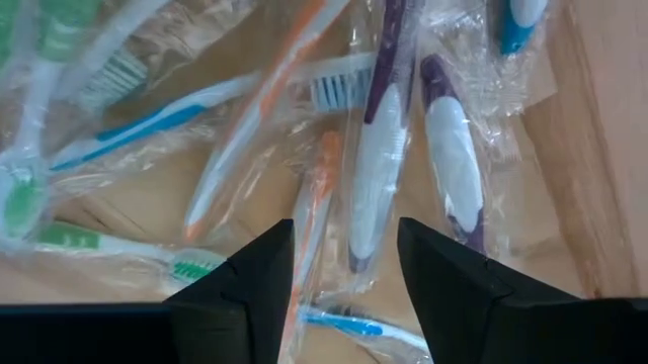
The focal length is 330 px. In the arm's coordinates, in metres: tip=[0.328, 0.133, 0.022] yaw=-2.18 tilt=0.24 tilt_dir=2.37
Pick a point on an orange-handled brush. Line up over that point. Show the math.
Orange-handled brush: at (308, 228)
Where the gripper would land: (353, 230)
Gap right in the image: about -0.017 m
Gap up in the image: about -0.018 m
Image right, in the arm's axes = (cos(yaw), sin(yaw)) = (cos(-2.18), sin(-2.18)) = (-0.572, -0.820)
Image up, in the arm's axes = (-sin(yaw), cos(yaw)) = (0.820, -0.572)
Move = gap right * image right + gap up * image up = -0.017 * (-0.572, -0.820) + (-0.018) * (0.820, -0.572) = (-0.005, 0.024) m
Goal = tip + move = (0.328, 0.133) + (-0.005, 0.024) = (0.323, 0.157) m
Distance to move = sqrt((-0.005)^2 + 0.024^2) = 0.025 m
Already lined up (within 0.02 m)? 0.025 >= 0.02, so no
